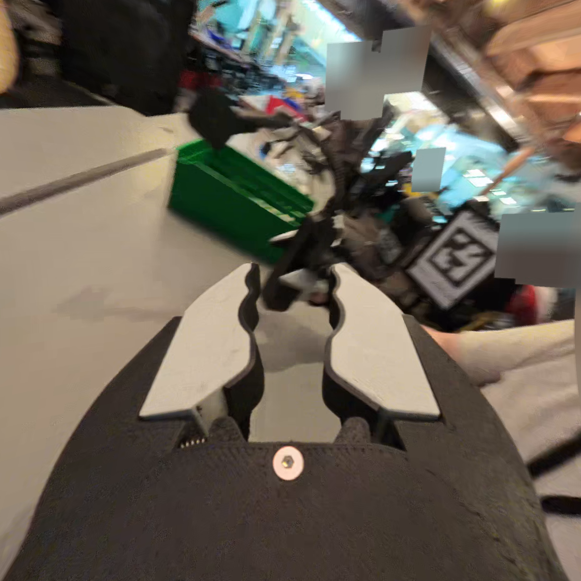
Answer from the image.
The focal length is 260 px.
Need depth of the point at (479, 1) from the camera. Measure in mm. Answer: 3561 mm
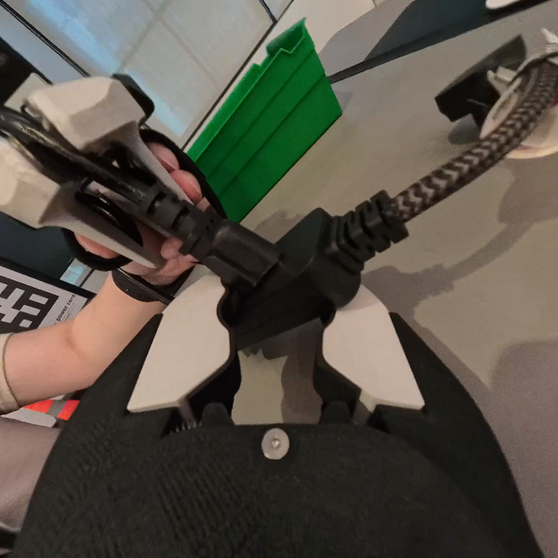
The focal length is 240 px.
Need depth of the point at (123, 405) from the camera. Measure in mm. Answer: 62 mm
